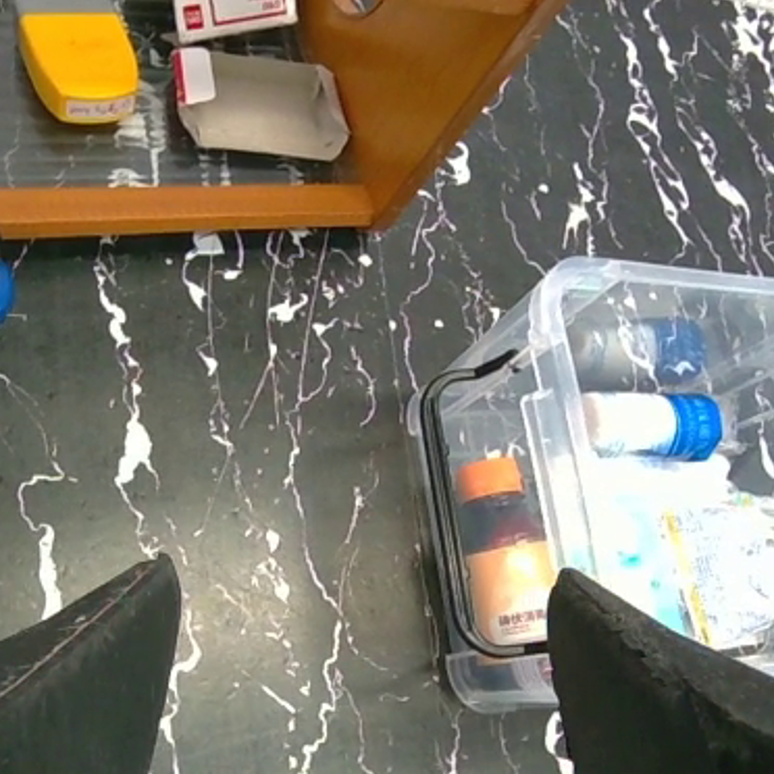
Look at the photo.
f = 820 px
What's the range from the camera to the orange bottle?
The orange bottle sits about 33.9 centimetres away.
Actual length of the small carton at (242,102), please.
Best guess, 8.0 centimetres.
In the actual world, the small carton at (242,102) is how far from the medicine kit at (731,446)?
My estimate is 31.8 centimetres.
